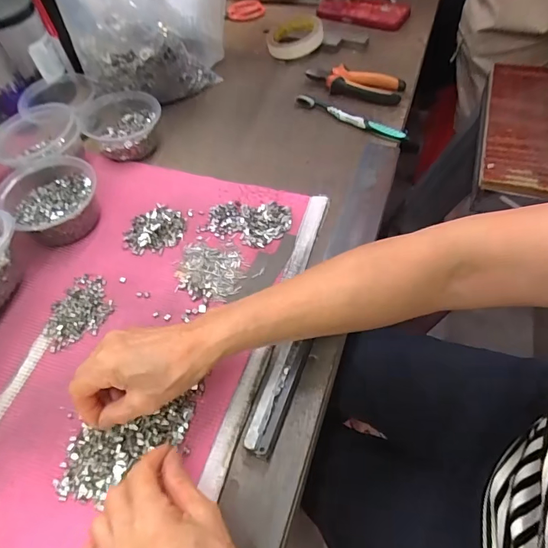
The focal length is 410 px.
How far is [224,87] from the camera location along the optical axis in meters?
0.655

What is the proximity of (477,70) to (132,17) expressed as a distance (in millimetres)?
655

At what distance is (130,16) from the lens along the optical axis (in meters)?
0.605

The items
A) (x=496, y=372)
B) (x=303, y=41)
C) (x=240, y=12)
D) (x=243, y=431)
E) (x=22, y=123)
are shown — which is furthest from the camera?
(x=240, y=12)

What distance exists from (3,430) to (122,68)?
0.472 meters

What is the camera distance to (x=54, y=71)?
2.093 feet

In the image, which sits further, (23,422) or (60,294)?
(60,294)

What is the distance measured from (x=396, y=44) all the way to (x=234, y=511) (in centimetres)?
76.4

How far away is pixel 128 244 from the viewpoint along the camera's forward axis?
49.4 centimetres

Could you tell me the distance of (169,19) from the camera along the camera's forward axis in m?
0.662

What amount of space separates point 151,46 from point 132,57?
0.051 metres

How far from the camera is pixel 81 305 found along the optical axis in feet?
1.458

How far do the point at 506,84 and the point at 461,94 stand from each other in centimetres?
20.8

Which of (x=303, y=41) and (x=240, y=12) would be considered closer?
(x=303, y=41)

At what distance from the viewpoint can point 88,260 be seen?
48.3 centimetres

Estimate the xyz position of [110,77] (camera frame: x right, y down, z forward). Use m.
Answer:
(-0.236, -0.284, 0.578)

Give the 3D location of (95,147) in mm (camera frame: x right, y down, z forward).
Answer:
(-263, -187, 594)

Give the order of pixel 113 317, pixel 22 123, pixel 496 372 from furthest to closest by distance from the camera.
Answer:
pixel 22 123 → pixel 496 372 → pixel 113 317

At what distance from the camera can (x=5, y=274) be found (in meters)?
0.443

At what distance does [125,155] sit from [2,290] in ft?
0.779

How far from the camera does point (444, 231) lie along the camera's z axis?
0.335 metres

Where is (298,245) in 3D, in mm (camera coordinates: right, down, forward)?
(28, -33, 474)

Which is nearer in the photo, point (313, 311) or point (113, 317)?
point (313, 311)
